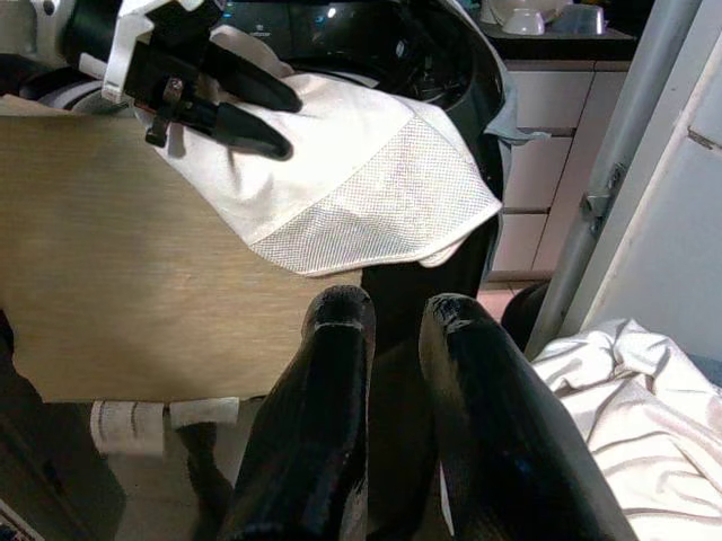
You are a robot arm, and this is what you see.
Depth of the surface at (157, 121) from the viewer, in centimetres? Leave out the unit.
27.6
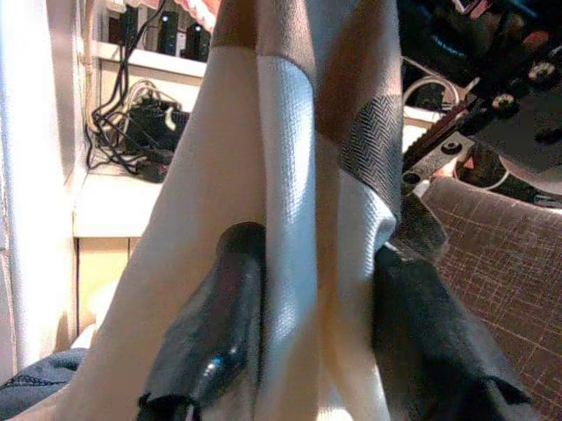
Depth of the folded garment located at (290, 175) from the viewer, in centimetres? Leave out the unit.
7.1
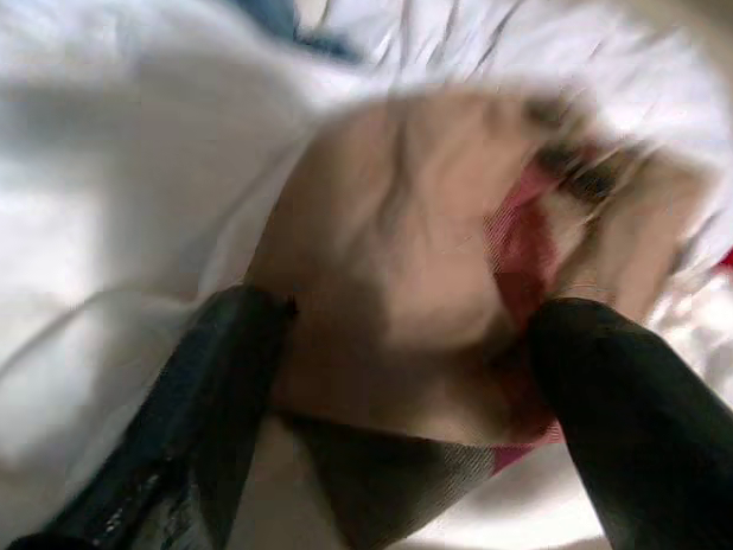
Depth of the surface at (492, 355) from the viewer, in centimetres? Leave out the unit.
9.6
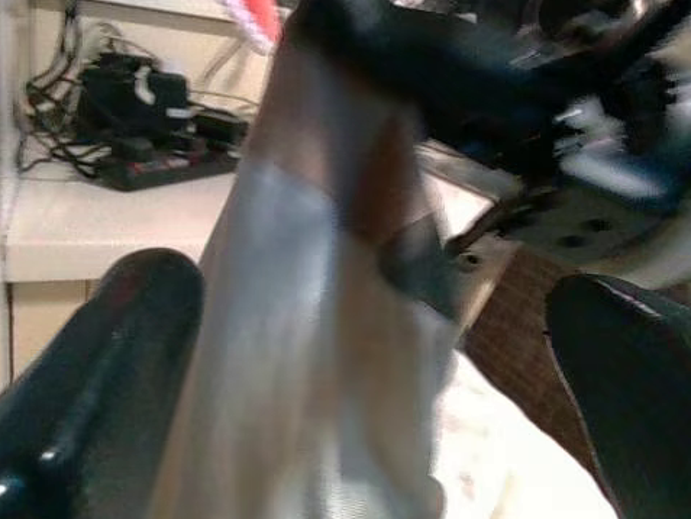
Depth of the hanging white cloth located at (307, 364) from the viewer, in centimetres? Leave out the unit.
14.7
